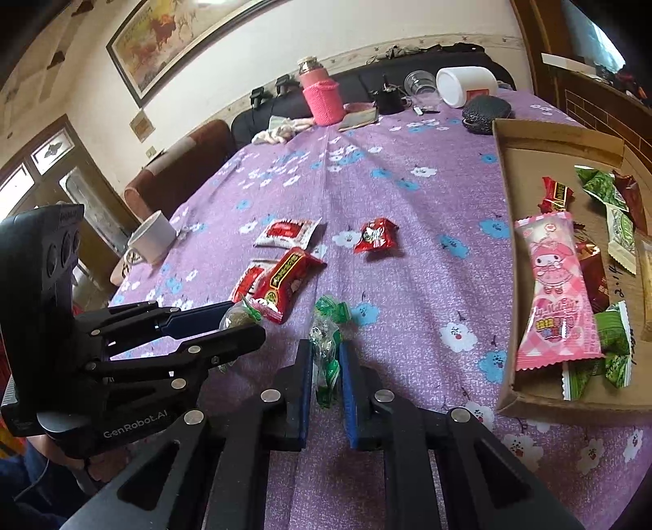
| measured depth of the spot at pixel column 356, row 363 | 10.0 centimeters. |
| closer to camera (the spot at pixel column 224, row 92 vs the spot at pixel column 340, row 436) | The spot at pixel column 340, row 436. |
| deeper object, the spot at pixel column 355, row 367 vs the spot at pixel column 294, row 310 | The spot at pixel column 294, row 310. |
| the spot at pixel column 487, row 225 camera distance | 16.0 centimeters. |
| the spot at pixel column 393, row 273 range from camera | 16.8 centimeters. |
